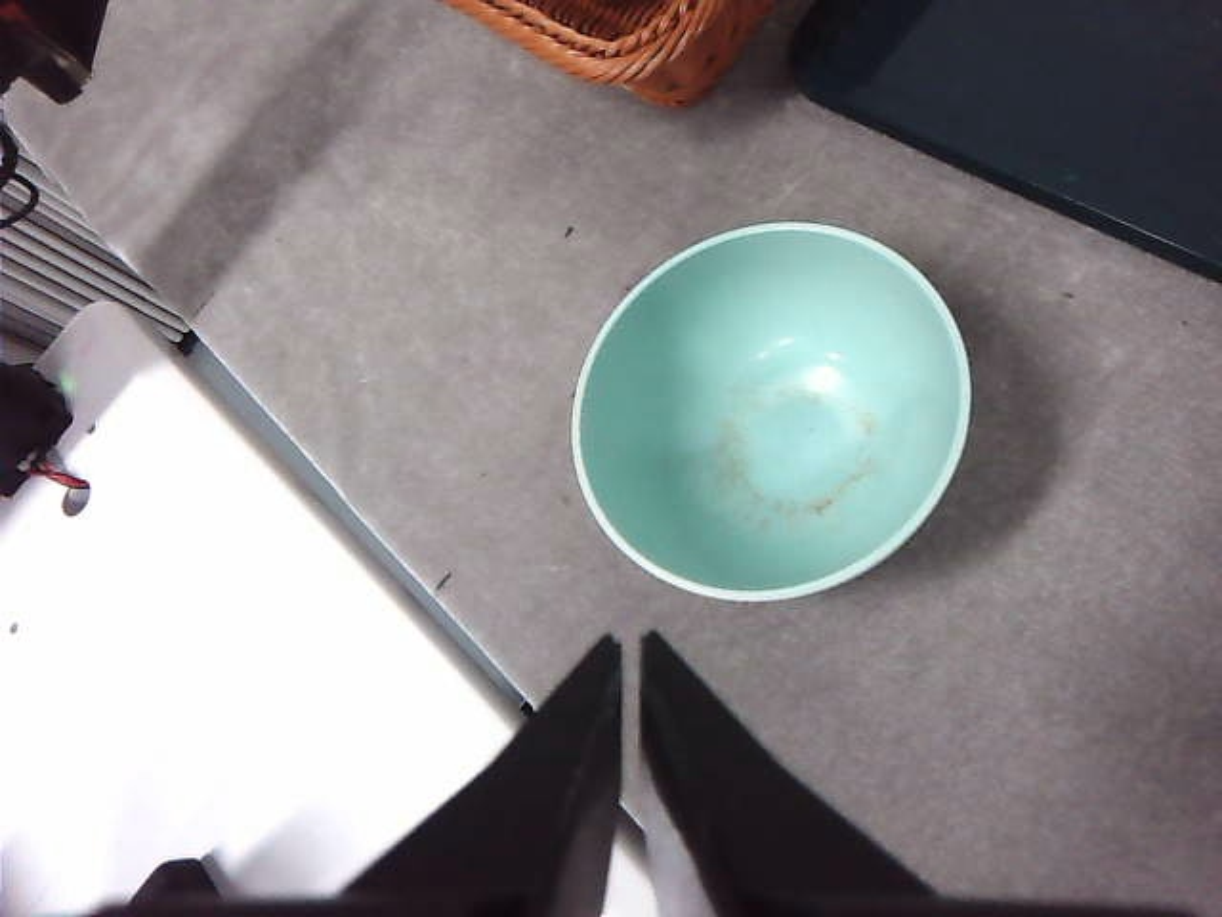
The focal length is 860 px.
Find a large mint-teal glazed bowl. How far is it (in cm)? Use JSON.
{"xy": [774, 400], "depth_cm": 31.2}
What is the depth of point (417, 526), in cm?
35.8
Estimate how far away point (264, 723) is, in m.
0.356
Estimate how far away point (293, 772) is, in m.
0.343
